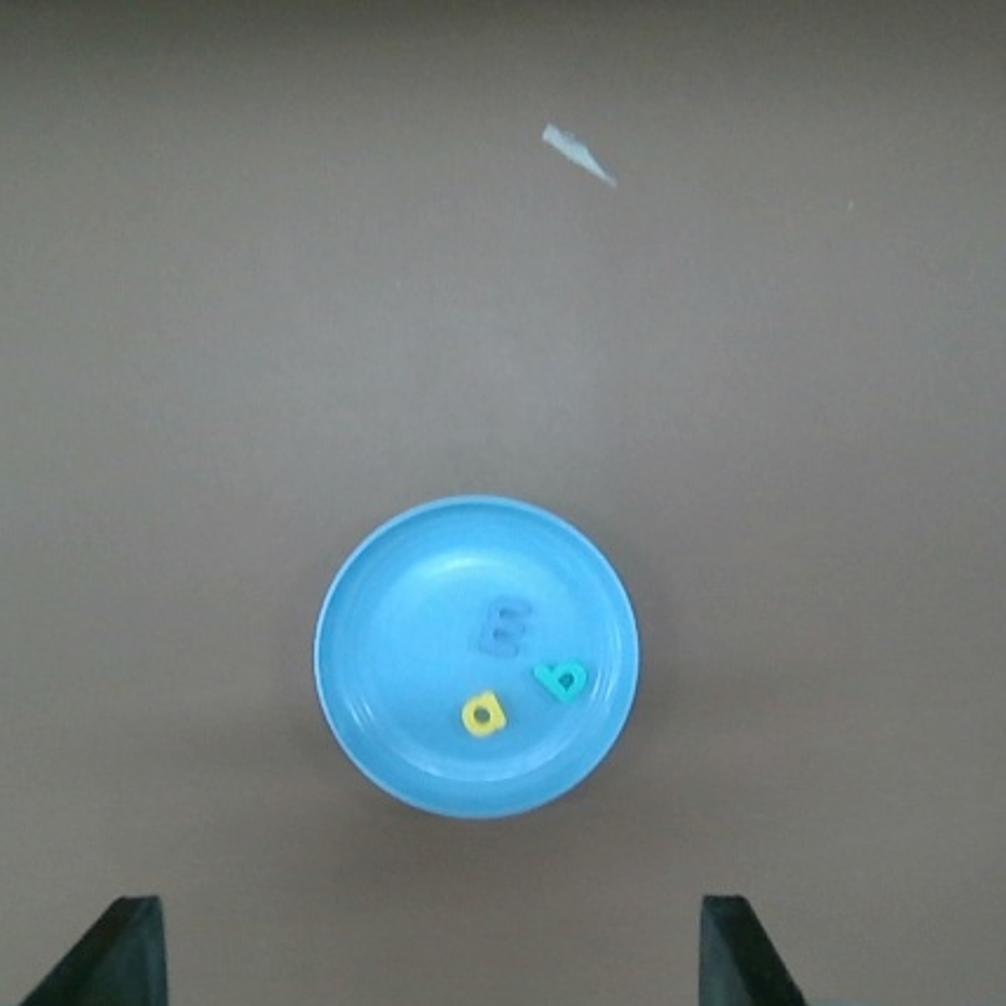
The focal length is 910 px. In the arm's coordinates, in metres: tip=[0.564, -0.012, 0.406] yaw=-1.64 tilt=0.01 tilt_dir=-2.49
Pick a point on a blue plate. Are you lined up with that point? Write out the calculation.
Blue plate: pixel (477, 627)
Spot straight below the gripper: (471, 609)
Offset right in the picture: about 0.004 m
Offset up in the picture: about -0.012 m
Picture right, in the arm's axes = (cos(yaw), sin(yaw)) = (cos(-1.64), sin(-1.64)) = (-0.069, -0.998)
Picture up, in the arm's axes = (-sin(yaw), cos(yaw)) = (0.998, -0.069)
Move = offset right * picture right + offset up * picture up = 0.004 * (-0.069, -0.998) + (-0.012) * (0.998, -0.069) = (-0.012, -0.003) m
Target = tip + move = (0.564, -0.012) + (-0.012, -0.003) = (0.552, -0.015) m
Distance to move = sqrt((-0.012)^2 + (-0.003)^2) = 0.012 m
Lined up (within 0.02 m)? 0.012 < 0.02, so yes
